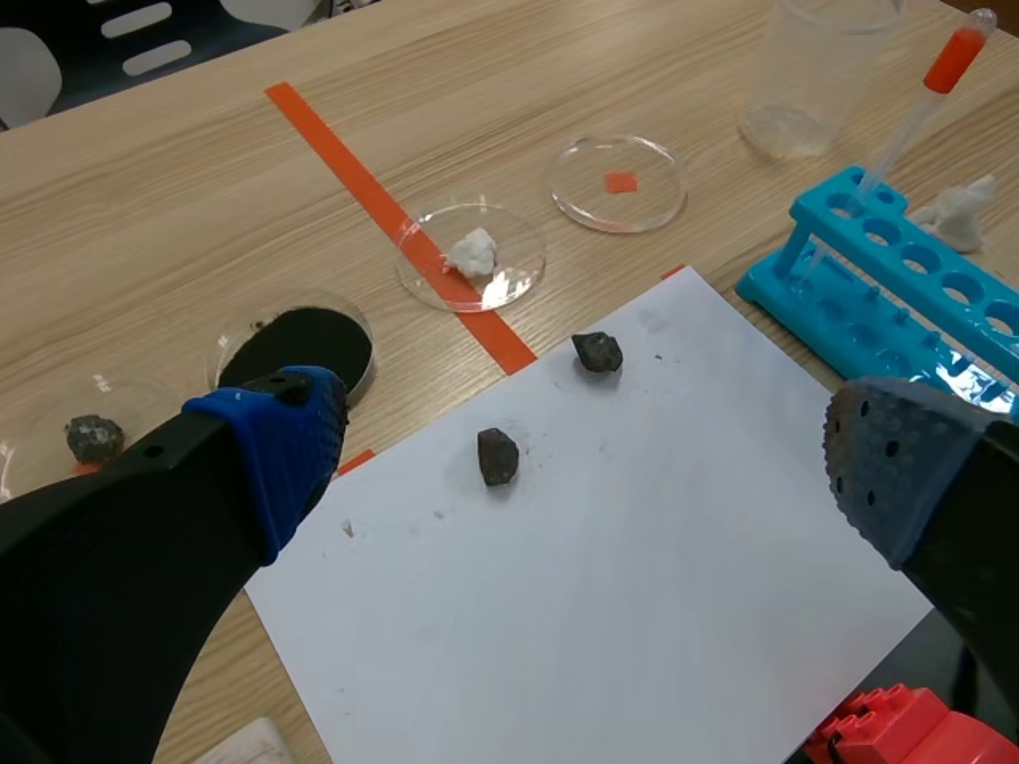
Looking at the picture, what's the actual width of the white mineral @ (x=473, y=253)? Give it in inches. 1.1
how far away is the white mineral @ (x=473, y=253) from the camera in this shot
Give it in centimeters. 36.9
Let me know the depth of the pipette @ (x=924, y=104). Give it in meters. 0.264
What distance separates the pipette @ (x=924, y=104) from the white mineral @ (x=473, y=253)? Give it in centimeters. 22.9
